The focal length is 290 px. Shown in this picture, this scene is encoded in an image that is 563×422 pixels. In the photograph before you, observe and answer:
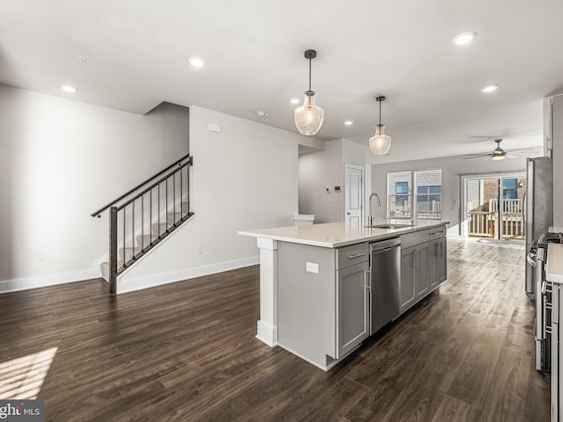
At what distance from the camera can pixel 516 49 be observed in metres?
2.68

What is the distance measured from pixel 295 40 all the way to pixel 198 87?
1.67m

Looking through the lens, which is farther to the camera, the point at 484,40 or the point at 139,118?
the point at 139,118

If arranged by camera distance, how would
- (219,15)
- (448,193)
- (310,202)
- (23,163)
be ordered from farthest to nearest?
(448,193) → (310,202) → (23,163) → (219,15)

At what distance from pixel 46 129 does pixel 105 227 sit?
1.59 metres

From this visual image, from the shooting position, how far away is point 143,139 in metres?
5.11

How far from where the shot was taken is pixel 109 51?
291 centimetres

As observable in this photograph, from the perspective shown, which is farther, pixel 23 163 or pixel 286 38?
pixel 23 163

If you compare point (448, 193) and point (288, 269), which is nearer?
point (288, 269)

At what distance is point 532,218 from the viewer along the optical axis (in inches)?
138

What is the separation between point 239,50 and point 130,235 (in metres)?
3.63

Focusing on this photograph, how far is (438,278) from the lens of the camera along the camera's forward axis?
11.6ft

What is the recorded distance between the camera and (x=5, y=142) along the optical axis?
391 cm

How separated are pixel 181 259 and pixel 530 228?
15.8 feet

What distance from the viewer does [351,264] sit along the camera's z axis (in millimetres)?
2056

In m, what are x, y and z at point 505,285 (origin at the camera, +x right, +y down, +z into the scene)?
(3.18, 1.06, 3.96)

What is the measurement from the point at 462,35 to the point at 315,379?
3.04 meters

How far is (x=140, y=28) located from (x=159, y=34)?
0.16 metres

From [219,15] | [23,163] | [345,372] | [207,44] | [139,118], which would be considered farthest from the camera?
[139,118]

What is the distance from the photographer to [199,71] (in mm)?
3314

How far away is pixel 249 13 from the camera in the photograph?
7.43ft

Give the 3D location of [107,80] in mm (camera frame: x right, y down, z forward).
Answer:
(-2140, -1609, 3617)

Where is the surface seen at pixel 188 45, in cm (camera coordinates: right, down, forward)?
(-88, -157, 276)
